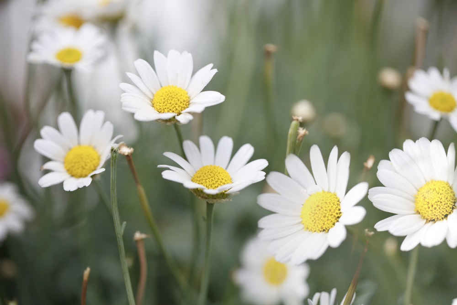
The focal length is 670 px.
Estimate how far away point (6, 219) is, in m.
0.316
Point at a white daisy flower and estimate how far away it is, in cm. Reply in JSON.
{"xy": [310, 207], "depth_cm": 21.9}
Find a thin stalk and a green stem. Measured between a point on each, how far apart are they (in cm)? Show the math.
Thin stalk: pixel (155, 227), depth ≈ 25.5 cm
Green stem: pixel (179, 137), depth ≈ 24.0 cm
Offset across the image ≈ 3.5 cm
Depth offset = 25.5 − 24.0 = 1.5 cm
Straight-line distance = √(offset across the image² + depth offset²) = √(3.5² + 1.5²) = 3.8 cm
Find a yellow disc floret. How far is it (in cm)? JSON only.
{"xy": [211, 177], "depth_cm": 22.8}
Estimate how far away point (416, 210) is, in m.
0.223
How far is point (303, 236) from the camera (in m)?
0.219
